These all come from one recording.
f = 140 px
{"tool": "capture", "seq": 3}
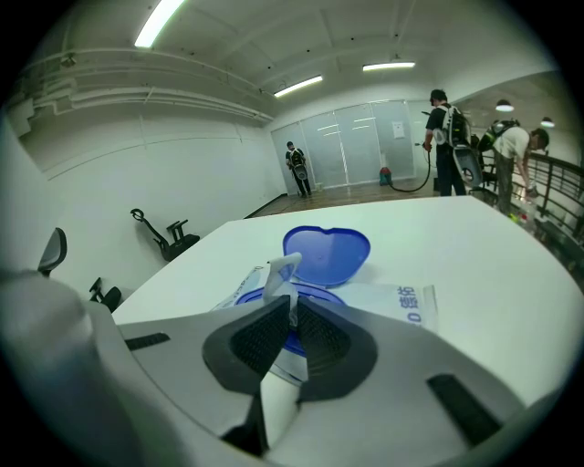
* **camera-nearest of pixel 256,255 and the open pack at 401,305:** the open pack at 401,305
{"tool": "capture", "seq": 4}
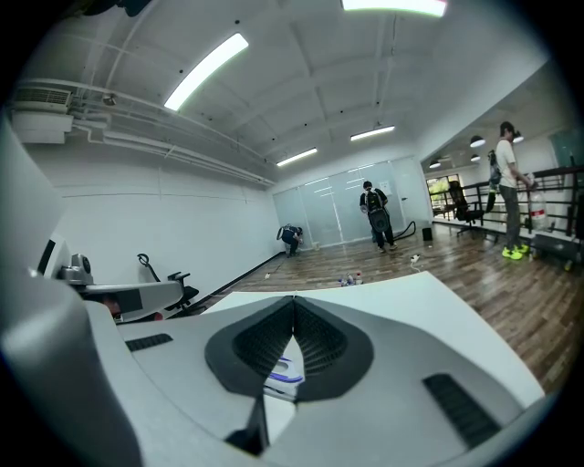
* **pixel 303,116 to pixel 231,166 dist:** 2.3 m
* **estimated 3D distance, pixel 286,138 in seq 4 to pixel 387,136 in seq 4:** 3.3 m
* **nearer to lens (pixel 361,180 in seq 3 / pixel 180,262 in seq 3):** pixel 180,262 in seq 3
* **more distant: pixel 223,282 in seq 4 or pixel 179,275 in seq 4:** pixel 223,282 in seq 4
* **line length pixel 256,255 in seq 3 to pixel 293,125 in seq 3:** 4.8 m
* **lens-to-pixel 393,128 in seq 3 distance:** 2.8 m
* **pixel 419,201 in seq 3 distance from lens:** 0.3 m
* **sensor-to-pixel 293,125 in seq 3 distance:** 3.7 m
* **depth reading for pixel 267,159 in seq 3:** 4.2 m
